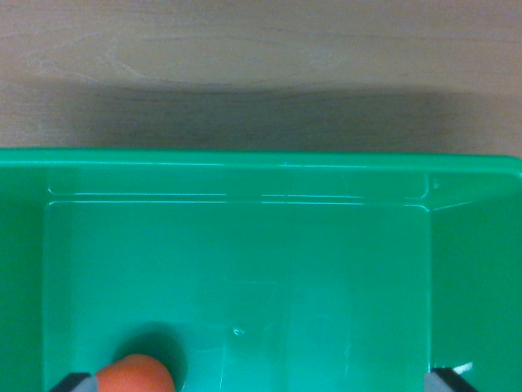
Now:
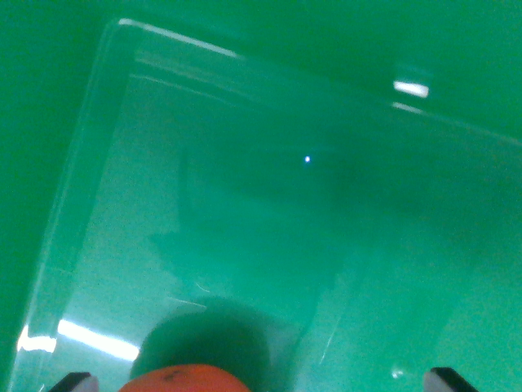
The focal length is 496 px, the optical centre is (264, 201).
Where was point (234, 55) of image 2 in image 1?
[108, 202]
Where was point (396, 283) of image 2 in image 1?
[221, 287]
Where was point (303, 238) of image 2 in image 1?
[169, 279]
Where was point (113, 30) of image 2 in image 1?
[48, 208]
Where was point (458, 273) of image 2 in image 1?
[249, 272]
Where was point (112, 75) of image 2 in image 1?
[53, 230]
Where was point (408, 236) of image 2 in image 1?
[219, 262]
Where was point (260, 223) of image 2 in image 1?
[145, 278]
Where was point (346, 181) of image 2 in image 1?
[181, 245]
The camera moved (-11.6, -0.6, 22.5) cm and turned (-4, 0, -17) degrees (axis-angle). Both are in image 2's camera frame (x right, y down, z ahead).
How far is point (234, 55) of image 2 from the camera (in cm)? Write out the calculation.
In image 1: (108, 202)
Lens distortion: small
With the camera's turn undone = (108, 202) rotated by (4, 0, 17) degrees = (119, 122)
Disparity in x = 119 - 234 = -115 px
Pixels from centre = 119 - 264 = -145 px
Depth = (focal length · move right - pixels from centre · move ahead) / disparity = (496 · (-11.6) - (-145) · 22.5) / (-115) = (-5753.6 - (-3262.5)) / (-115) = -2491.1 / (-115) = 21.7 cm
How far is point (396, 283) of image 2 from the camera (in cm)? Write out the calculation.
In image 1: (221, 287)
Lens distortion: small
With the camera's turn undone = (221, 287) rotated by (4, 0, 17) degrees = (203, 236)
Disparity in x = 203 - 396 = -193 px
Pixels from centre = 203 - 264 = -61 px
Depth = (focal length · move right - pixels from centre · move ahead) / disparity = (496 · (-11.6) - (-61) · 22.5) / (-193) = (-5753.6 - (-1372.5)) / (-193) = -4381.1 / (-193) = 22.7 cm
